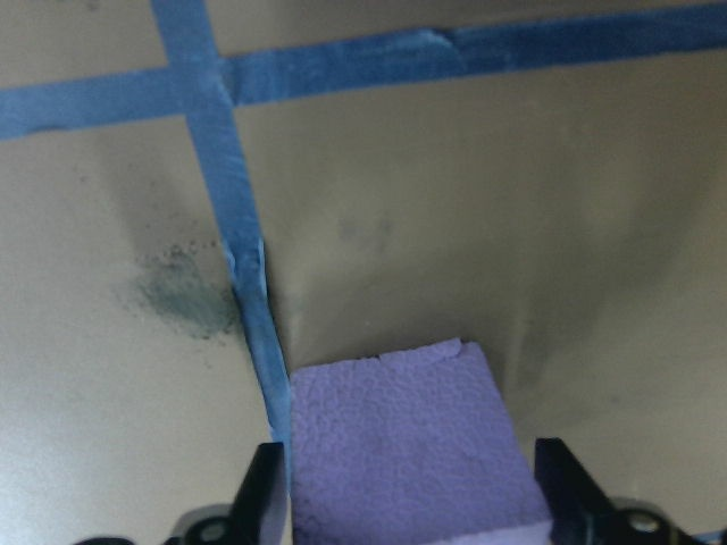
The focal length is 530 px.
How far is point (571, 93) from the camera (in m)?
0.12
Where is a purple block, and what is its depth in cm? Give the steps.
Location: (407, 457)
Endpoints: (292, 442), (516, 442)
Apparent size = 516 − 292 = 224 px
Real size ≈ 5.7 cm
Distance = focal length × real size / apparent size = 530 × 5.7 / 224 = 13.5 cm
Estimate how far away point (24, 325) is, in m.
0.14
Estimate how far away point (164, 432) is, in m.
0.17
